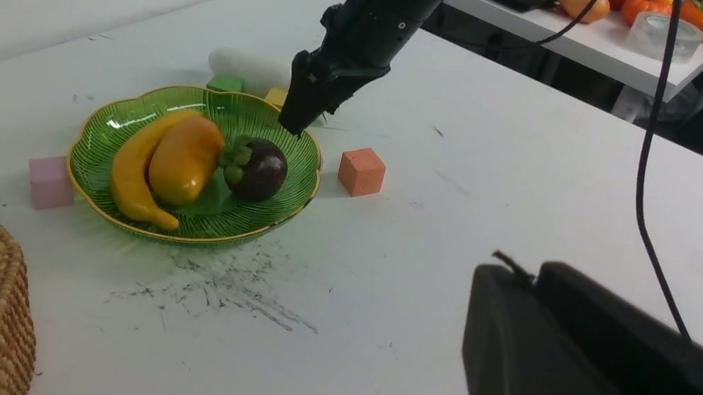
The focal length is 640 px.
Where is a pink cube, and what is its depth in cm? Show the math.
Position in the image: (52, 188)
Edges: (49, 158), (53, 207)
Size in the image = √((53 - 49)² + (207 - 158)²) = 49 px
Actual size ≈ 4.6 cm
Depth = focal length · actual size / size in the image = 640 · 4.6 / 49 = 60.1 cm
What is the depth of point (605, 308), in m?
0.095
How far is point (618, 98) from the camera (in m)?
1.163
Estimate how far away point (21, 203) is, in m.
0.607
